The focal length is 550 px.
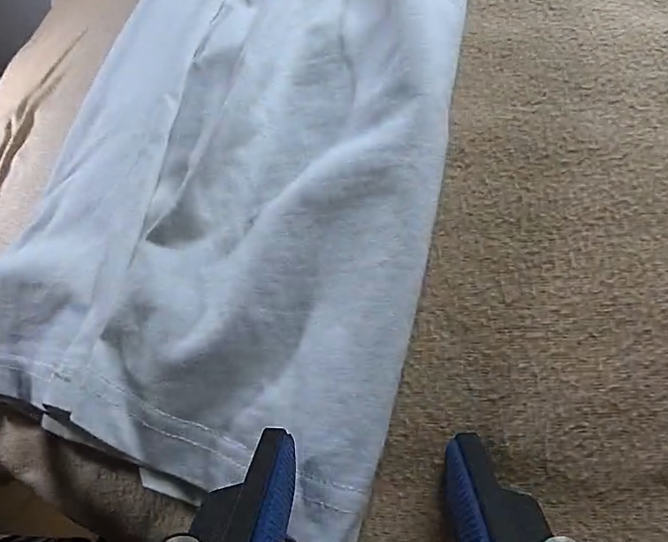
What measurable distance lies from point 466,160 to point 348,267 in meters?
0.05

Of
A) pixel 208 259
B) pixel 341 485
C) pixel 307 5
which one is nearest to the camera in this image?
pixel 341 485

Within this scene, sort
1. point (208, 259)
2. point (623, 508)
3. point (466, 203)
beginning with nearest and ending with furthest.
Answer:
point (623, 508) < point (466, 203) < point (208, 259)

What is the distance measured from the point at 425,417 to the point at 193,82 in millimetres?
192

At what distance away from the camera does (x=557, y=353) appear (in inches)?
5.33

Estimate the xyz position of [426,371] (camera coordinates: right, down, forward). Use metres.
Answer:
(0.026, 0.028, 0.150)

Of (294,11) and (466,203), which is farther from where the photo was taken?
(294,11)

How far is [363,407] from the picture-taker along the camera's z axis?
0.14 meters

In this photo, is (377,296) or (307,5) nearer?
(377,296)

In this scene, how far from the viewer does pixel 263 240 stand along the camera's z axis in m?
0.18

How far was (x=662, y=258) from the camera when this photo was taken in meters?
0.13

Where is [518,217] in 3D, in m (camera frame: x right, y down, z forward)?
(0.055, -0.017, 0.155)

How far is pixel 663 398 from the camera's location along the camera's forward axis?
117 mm

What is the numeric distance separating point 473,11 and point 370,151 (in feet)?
0.28

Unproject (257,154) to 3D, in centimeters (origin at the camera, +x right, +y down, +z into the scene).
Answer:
(-2.9, -4.5, 20.3)

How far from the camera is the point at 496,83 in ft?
0.58

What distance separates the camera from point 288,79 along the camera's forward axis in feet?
0.70

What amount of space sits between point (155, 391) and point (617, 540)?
0.493 feet

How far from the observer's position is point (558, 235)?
0.481 feet

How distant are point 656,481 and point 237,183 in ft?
0.56

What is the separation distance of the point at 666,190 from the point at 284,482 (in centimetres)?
13.0

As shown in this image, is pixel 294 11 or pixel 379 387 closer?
pixel 379 387

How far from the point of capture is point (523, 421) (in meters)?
0.13
